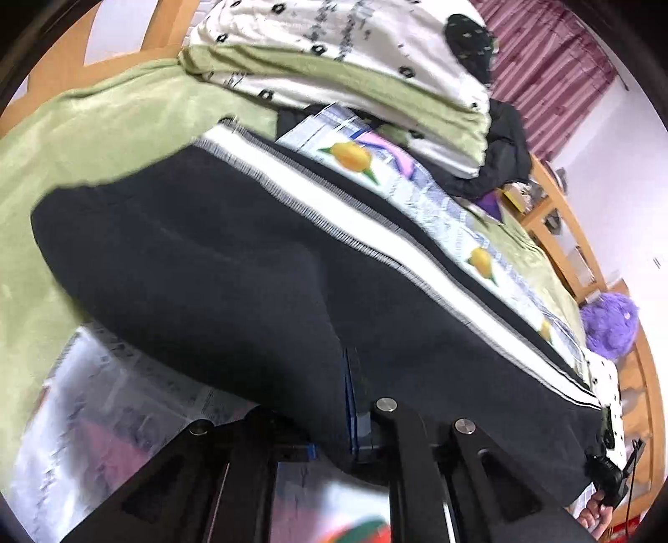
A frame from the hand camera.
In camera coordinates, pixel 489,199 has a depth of 495 mm.
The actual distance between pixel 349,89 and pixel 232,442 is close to 441 mm.
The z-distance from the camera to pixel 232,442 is 61 mm.
